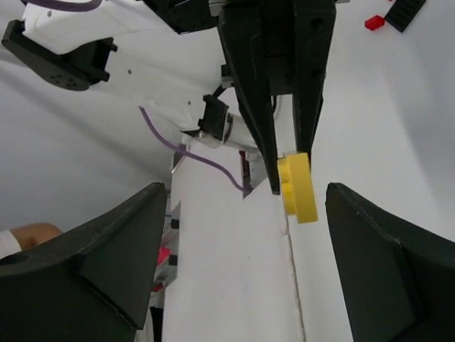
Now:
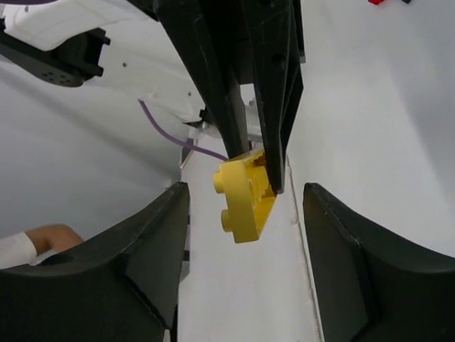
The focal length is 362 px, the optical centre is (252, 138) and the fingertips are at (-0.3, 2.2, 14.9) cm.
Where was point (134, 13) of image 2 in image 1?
[159, 25]
